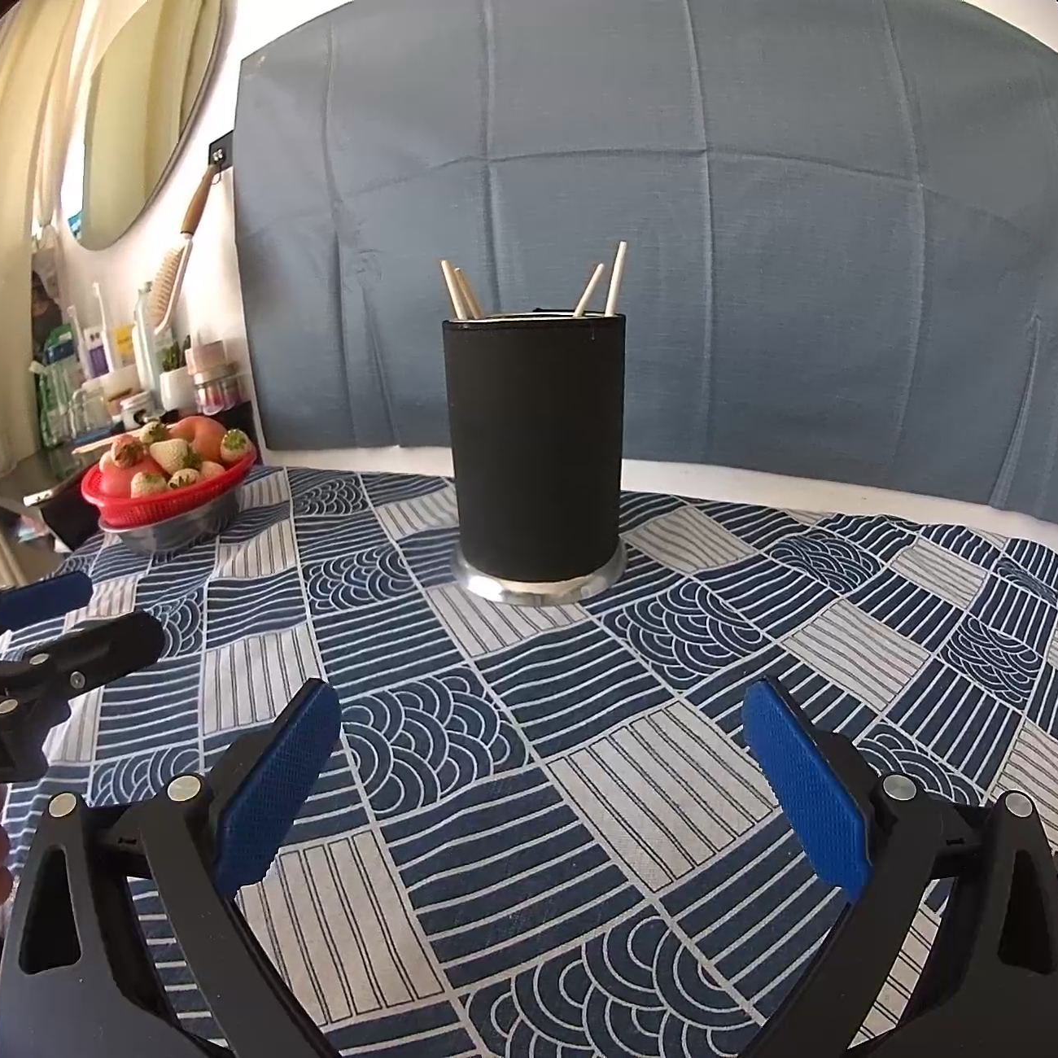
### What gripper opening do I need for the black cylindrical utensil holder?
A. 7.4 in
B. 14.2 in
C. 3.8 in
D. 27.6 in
C.

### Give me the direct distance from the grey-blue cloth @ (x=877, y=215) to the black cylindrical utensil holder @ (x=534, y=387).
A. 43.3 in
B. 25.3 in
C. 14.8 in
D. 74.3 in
C.

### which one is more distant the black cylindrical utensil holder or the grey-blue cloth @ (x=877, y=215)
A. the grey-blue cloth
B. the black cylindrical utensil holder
A.

